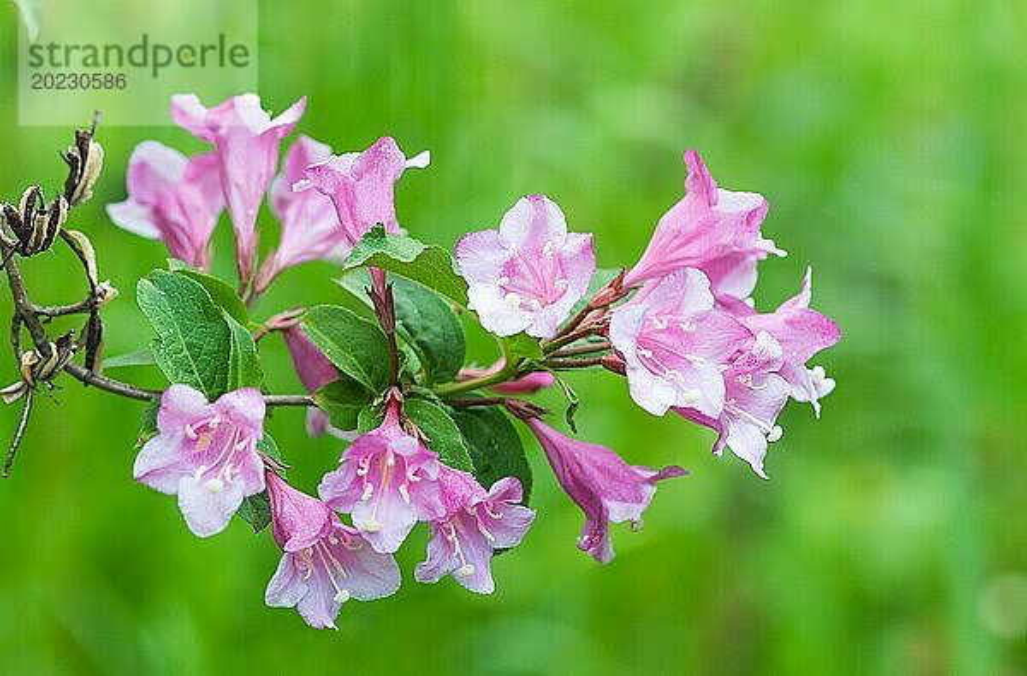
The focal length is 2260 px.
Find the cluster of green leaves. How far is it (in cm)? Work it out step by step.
Position in the image: (351, 348)
Endpoints: (146, 317), (536, 358)
Size in the image = √((536 - 146)² + (358 - 317)²) = 392 px
Physical size ≈ 7.1 cm
Depth = focal length · physical size / size in the image = 2260 · 7.1 / 392 = 40.9 cm
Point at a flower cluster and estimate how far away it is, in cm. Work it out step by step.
Position in the image: (427, 372)
Endpoints: (165, 356), (832, 382)
Size in the image = √((832 - 165)² + (382 - 356)²) = 668 px
Physical size ≈ 11.9 cm
Depth = focal length · physical size / size in the image = 2260 · 11.9 / 668 = 40.3 cm
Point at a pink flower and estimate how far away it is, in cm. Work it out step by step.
Position in the image: (240, 156)
Endpoints: (231, 98), (249, 279)
Size in the image = √((249 - 231)² + (279 - 98)²) = 182 px
Physical size ≈ 3.7 cm
Depth = focal length · physical size / size in the image = 2260 · 3.7 / 182 = 45.9 cm
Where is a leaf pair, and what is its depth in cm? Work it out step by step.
Position in the image: (199, 332)
Endpoints: (153, 272), (242, 385)
Size in the image = √((242 - 153)² + (385 - 272)²) = 144 px
Physical size ≈ 2.5 cm
Depth = focal length · physical size / size in the image = 2260 · 2.5 / 144 = 39.2 cm
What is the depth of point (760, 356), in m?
0.39
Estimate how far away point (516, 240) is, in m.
0.40
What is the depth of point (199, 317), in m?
0.40
